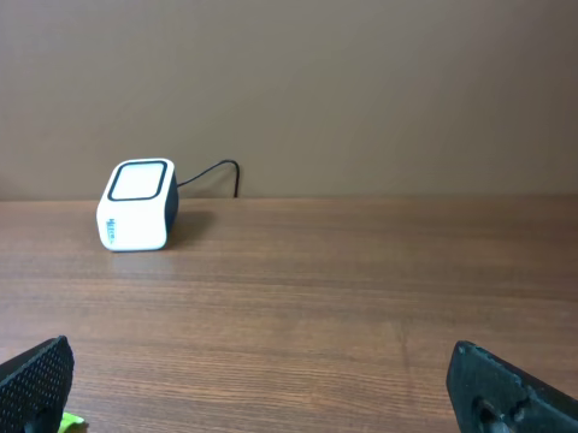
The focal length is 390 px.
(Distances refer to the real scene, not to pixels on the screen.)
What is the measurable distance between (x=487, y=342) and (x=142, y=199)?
0.402 m

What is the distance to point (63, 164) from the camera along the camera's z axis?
24.87 inches

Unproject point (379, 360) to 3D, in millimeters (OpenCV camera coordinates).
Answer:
(74, 118, 326)

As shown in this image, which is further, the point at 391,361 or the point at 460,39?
the point at 460,39

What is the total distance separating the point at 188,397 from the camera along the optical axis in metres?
0.295

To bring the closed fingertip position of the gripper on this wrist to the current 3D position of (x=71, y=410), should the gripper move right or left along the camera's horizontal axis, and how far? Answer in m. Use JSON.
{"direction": "left", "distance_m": 0.159}

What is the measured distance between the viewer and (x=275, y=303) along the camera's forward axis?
15.47 inches

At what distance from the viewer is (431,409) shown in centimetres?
28.5

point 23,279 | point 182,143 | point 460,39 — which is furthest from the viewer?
point 182,143

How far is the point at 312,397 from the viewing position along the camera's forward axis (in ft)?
0.966

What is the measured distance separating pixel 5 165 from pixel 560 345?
80.2cm

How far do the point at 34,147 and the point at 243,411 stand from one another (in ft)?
1.904

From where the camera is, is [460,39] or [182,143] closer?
[460,39]

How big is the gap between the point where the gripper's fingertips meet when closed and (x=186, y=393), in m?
0.241

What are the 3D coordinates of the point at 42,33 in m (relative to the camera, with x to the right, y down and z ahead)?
(-0.360, -0.269, 0.540)

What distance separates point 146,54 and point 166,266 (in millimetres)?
311

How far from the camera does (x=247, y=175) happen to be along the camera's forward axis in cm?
61.9

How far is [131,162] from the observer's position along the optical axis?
538 mm

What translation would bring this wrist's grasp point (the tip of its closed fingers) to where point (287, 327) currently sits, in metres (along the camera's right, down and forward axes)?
(0.005, 0.068, 0.268)

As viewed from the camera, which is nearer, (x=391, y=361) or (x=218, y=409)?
(x=218, y=409)

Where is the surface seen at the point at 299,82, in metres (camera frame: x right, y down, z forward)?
(0.013, -0.189, 0.551)

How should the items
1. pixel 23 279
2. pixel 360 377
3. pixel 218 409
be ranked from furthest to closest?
pixel 23 279 → pixel 360 377 → pixel 218 409

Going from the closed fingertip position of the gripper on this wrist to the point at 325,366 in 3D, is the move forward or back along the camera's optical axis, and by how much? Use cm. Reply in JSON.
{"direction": "forward", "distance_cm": 22.7}

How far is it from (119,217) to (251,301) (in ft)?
0.675

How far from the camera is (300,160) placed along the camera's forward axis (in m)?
0.602

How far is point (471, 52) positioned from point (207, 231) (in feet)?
1.381

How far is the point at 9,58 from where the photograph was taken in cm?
55.9
